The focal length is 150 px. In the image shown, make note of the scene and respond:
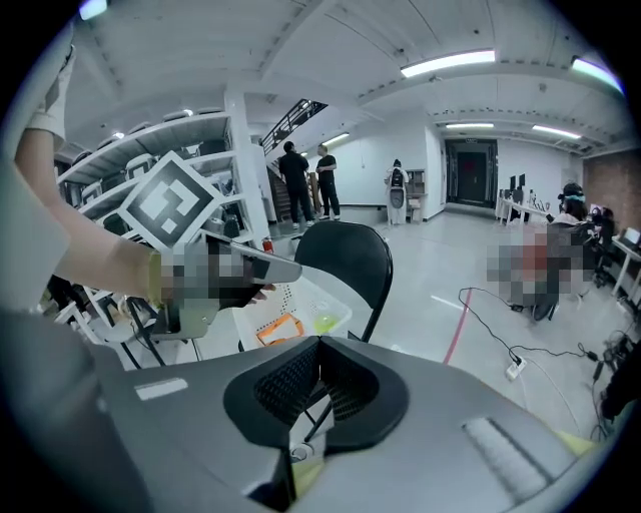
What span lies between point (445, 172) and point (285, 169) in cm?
518.7

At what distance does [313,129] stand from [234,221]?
445.8 cm

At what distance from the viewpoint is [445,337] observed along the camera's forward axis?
78.3cm

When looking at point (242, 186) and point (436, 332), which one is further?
point (242, 186)

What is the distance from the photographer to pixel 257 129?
5722 mm

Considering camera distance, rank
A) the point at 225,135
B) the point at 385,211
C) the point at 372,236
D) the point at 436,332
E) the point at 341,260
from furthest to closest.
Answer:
the point at 385,211, the point at 225,135, the point at 436,332, the point at 341,260, the point at 372,236

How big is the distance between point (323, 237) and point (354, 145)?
16.597 feet

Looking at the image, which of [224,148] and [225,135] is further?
[225,135]

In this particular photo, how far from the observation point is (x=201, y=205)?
92mm

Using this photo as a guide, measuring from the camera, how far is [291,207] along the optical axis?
2773 mm

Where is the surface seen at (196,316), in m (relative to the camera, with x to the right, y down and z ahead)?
(-0.114, 0.050, 0.112)

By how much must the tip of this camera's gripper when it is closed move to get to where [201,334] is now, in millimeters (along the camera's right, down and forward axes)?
(-112, 20, 14)

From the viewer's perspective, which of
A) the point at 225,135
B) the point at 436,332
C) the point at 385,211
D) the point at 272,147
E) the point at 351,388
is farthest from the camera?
the point at 272,147

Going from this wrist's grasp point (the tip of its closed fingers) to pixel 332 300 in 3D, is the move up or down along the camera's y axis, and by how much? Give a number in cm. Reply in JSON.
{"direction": "down", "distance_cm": 5.6}

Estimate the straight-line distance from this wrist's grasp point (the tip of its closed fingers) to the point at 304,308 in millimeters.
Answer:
515

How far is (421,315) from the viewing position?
100.9cm

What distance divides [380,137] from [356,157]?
1.004 m

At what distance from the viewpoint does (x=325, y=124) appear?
3.547m

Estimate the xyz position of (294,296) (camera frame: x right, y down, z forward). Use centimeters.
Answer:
(-10.9, 14.8, 62.8)

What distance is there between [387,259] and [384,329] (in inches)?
33.27

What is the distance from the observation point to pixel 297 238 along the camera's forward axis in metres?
2.341

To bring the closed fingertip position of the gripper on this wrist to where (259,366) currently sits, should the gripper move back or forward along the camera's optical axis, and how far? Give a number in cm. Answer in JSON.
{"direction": "back", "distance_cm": 3.7}

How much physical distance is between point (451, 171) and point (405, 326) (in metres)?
6.247

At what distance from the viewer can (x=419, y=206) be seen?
9.947 feet

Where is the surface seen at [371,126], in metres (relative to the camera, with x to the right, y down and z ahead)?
(1.411, -3.777, 3.327)

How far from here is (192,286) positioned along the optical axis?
102mm

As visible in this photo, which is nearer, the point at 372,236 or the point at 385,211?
the point at 372,236
